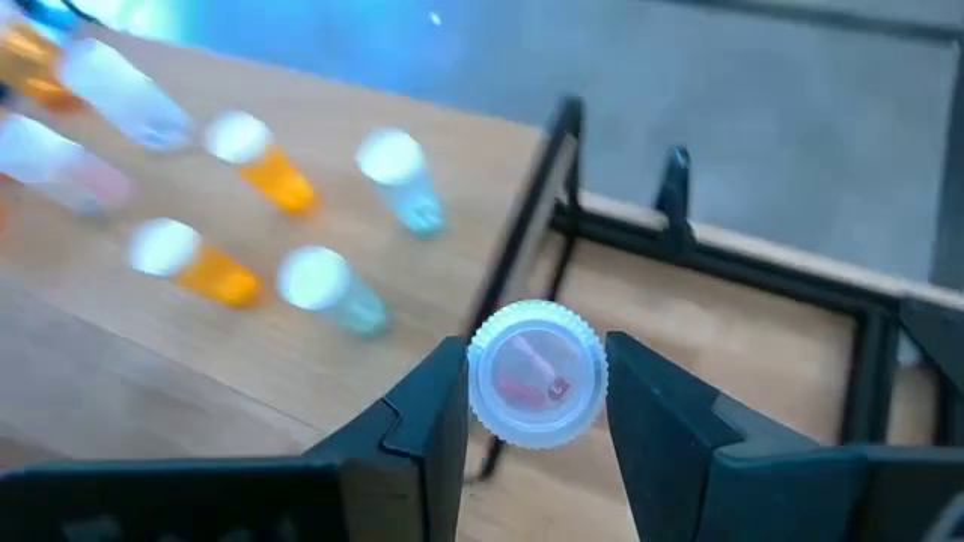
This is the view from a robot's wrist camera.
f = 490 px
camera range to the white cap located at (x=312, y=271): 19.8 centimeters.
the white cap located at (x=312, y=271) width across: 3.0 centimeters.
